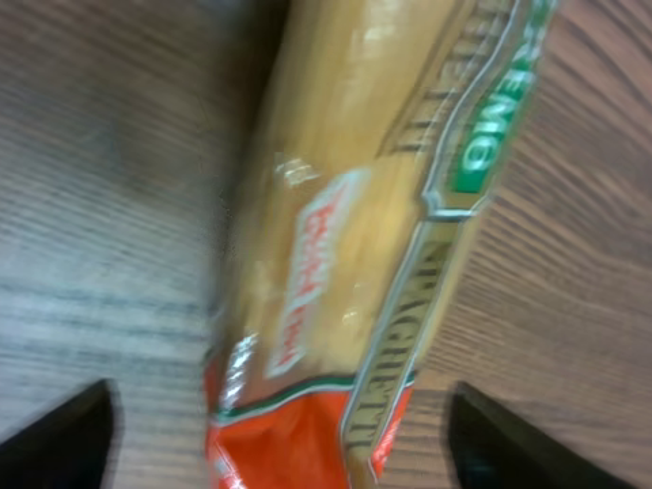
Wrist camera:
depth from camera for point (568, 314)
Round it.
Looks like 19 centimeters.
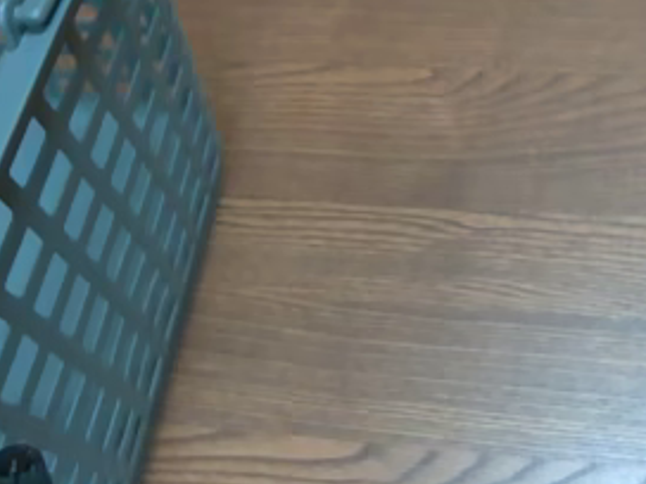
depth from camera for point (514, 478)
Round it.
Looks like 44 centimeters.
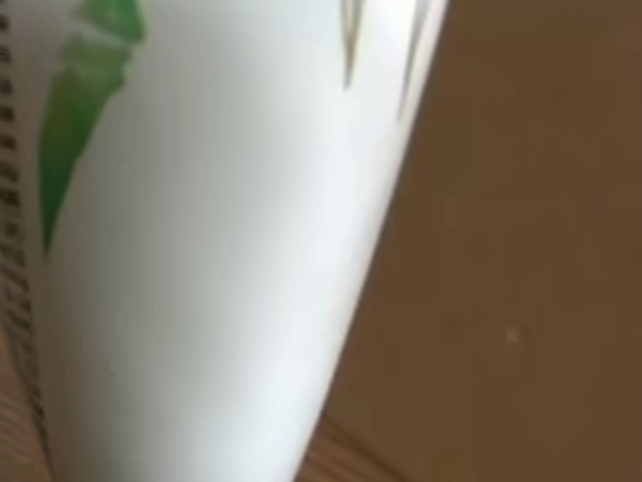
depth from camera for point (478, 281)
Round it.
Looks like 30 centimeters.
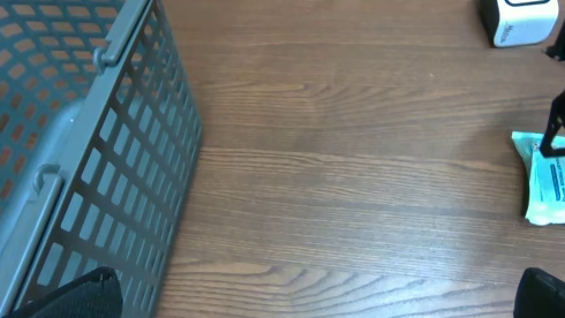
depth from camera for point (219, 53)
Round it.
Looks like 64 centimeters.
